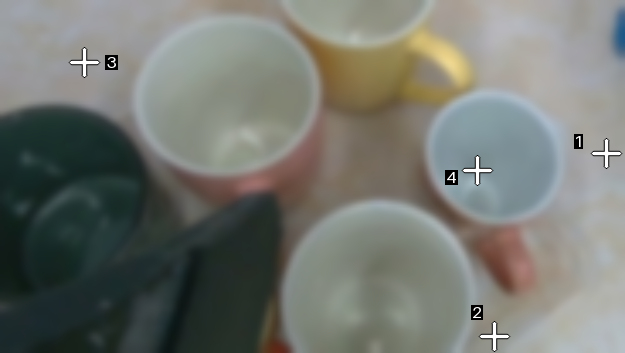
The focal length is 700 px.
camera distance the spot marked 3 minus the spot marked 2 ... 0.08 m
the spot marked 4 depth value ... 0.41 m
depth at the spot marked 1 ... 0.42 m
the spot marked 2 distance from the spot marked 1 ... 0.14 m
